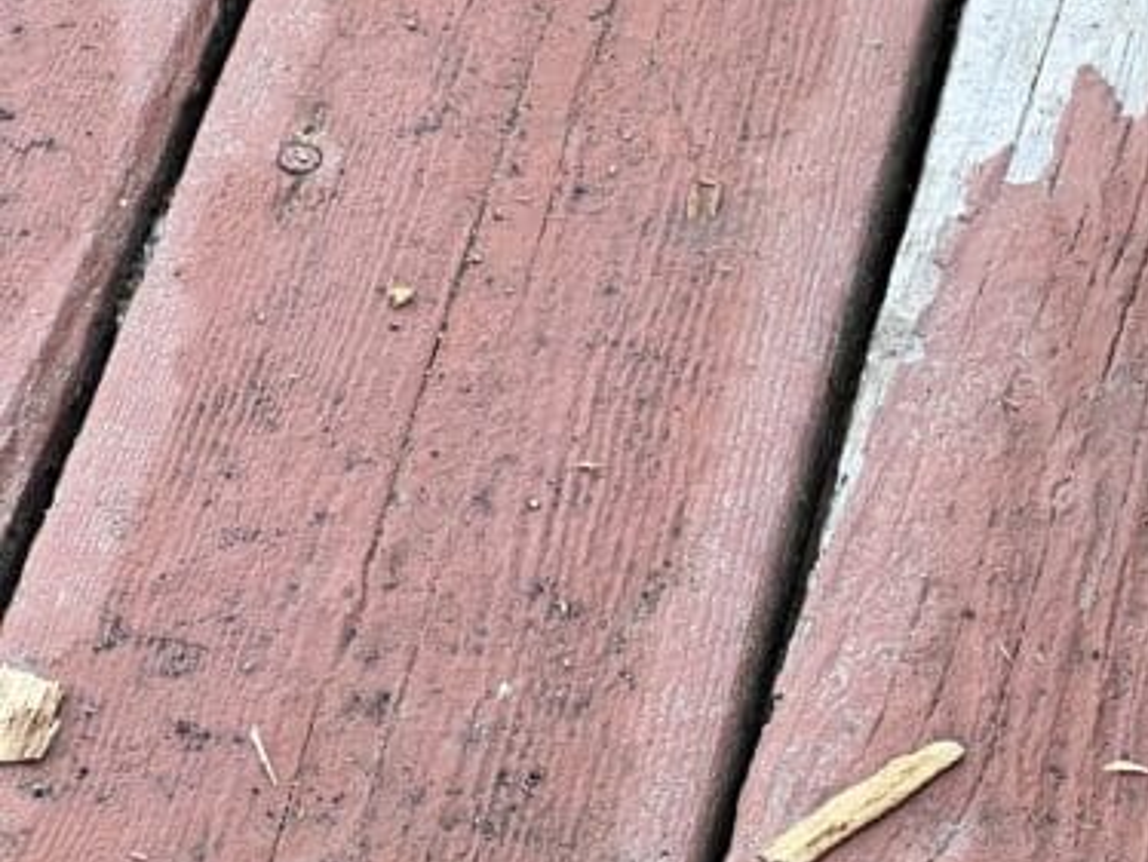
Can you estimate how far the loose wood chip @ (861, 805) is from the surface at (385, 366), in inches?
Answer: 7.2 in
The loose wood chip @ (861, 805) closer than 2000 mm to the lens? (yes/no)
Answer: Yes
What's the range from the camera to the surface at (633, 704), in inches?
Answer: 45.0 in
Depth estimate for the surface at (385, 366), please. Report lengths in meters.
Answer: 1.201 m
